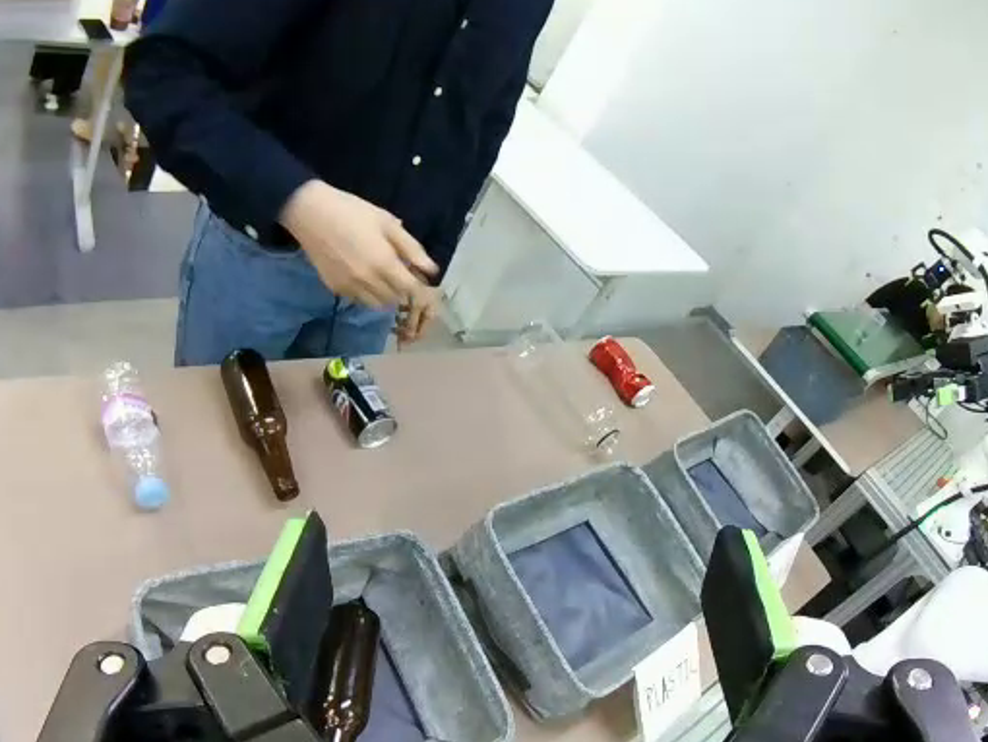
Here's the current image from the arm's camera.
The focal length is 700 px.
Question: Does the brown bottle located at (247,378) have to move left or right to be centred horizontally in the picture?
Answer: Right

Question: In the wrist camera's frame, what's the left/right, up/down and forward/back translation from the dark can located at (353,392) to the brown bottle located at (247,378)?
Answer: 0.100 metres left, 0.014 metres up and 0.044 metres back

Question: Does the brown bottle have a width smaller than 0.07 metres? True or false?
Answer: True

